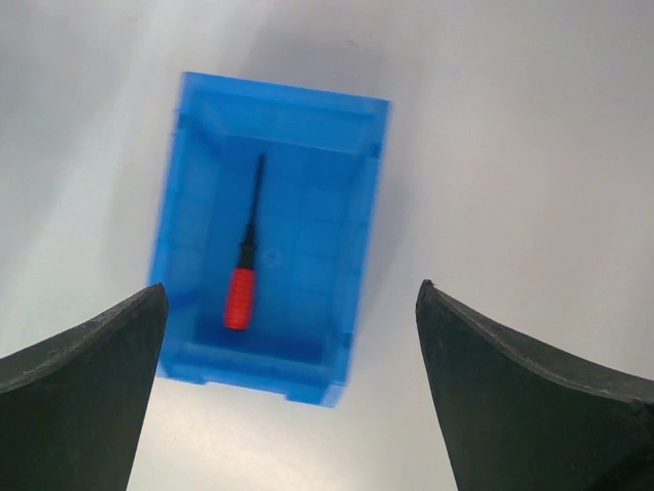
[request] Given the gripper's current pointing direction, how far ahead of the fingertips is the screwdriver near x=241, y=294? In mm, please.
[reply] ~137 millimeters.
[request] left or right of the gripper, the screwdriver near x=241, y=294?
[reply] Left.
